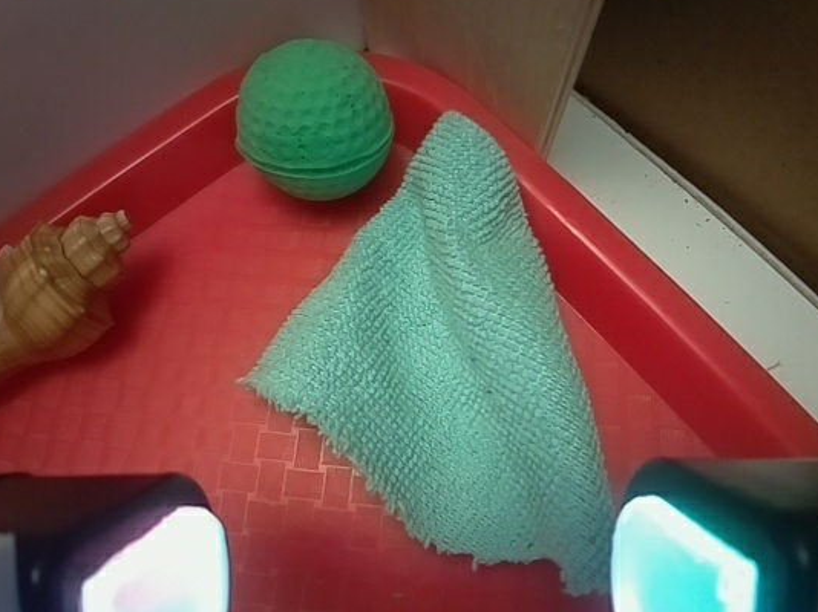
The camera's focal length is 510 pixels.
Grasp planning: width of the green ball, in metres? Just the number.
0.039

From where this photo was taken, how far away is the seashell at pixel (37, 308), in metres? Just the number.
0.113

